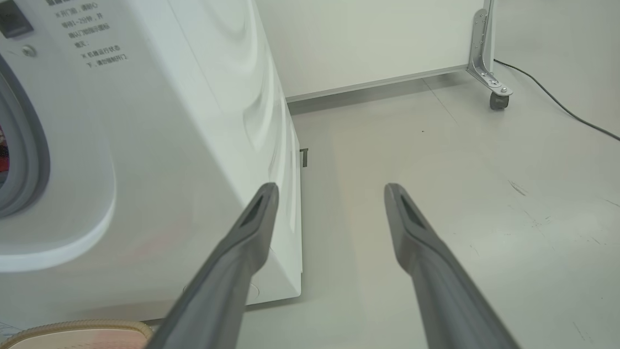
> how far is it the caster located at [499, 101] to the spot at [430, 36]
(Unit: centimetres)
Close to 27.7cm.
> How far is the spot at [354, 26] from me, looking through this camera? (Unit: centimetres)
About 78.5cm from the camera.
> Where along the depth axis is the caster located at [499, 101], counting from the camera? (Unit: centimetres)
I'd estimate 75.1cm.
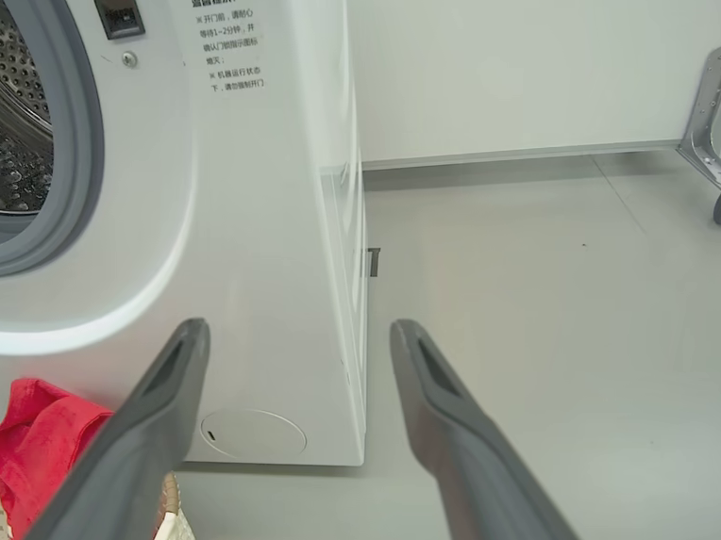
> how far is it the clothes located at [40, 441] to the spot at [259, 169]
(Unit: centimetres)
Close to 33.9cm.
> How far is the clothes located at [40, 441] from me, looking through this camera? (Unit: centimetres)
About 37.6cm from the camera.
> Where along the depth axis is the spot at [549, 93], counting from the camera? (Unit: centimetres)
I'd estimate 91.9cm.
